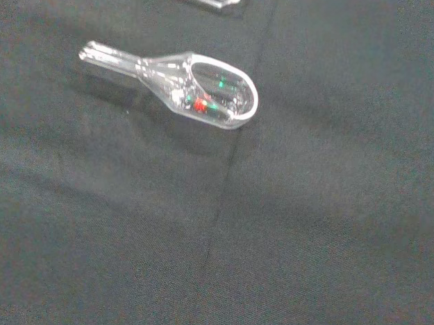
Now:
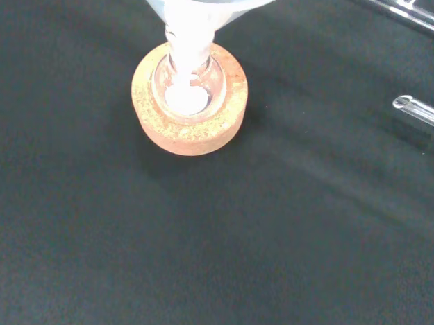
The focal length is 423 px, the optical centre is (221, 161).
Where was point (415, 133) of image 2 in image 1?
[118, 90]
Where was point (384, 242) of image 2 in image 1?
[74, 227]
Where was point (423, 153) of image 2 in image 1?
[129, 111]
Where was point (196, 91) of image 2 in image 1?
out of view
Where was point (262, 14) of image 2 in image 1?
out of view
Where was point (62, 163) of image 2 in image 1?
out of view
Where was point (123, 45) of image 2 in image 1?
out of view
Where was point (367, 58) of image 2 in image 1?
[55, 11]
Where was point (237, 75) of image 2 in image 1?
out of view
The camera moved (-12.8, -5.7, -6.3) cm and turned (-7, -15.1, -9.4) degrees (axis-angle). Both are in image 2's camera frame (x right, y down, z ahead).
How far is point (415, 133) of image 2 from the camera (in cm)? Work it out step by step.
Same point in image 1: (118, 90)
Lens distortion: small
With the camera's turn undone = (118, 90) rotated by (7, 15.1, 9.4) degrees = (247, 31)
Shift in x = 247 − 415 = -168 px
Pixels from centre = 247 − 221 = 26 px
Depth = (focal length × move right − pixels from centre × move ahead) / shift = (423 × (-12.8) − 26 × (-6.3)) / (-168) = (-5414.4 − (-163.8)) / (-168) = -5250.6 / (-168) = 31.3 cm
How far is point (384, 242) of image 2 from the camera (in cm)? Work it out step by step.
Same point in image 1: (74, 227)
Lens distortion: small
With the camera's turn undone = (74, 227) rotated by (7, 15.1, 9.4) degrees = (187, 158)
Shift in x = 187 − 384 = -197 px
Pixels from centre = 187 − 221 = -34 px
Depth = (focal length × move right − pixels from centre × move ahead) / shift = (423 × (-12.8) − (-34) × (-6.3)) / (-197) = (-5414.4 − 214.2) / (-197) = -5628.6 / (-197) = 28.6 cm
